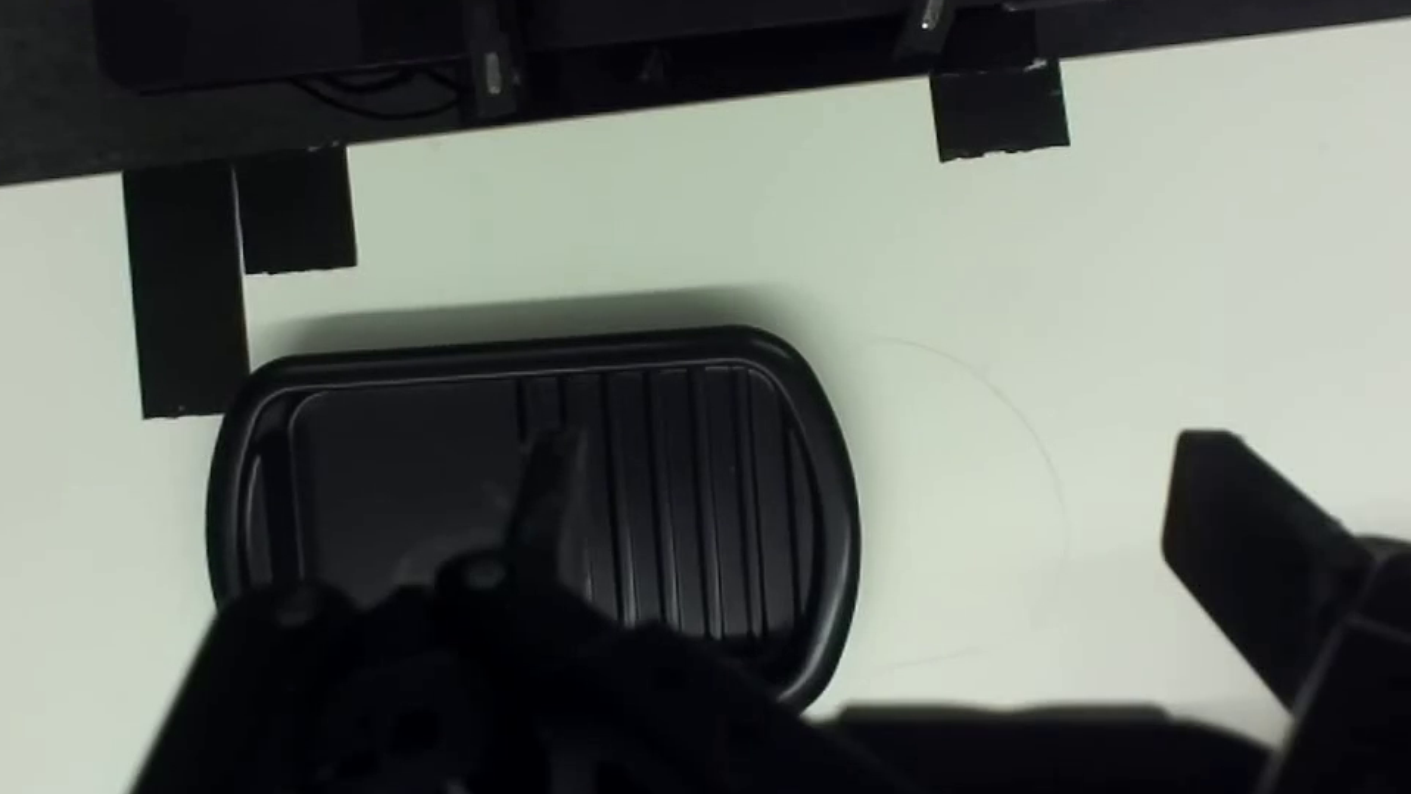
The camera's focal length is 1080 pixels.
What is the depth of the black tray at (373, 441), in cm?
43.3
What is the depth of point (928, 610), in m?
0.432
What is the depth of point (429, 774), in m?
0.114
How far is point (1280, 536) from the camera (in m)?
0.130
